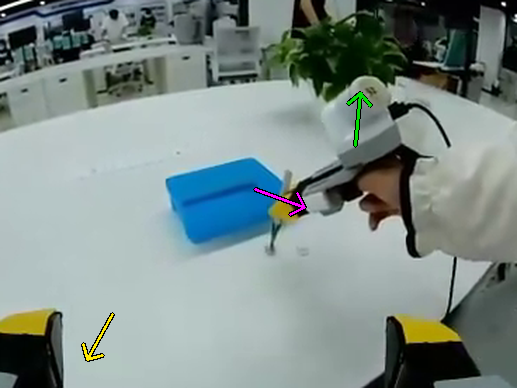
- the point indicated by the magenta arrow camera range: 32.7 cm
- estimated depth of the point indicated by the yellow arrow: 24.8 cm
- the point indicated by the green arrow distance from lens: 24.0 cm
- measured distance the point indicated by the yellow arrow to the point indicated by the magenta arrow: 29.6 cm
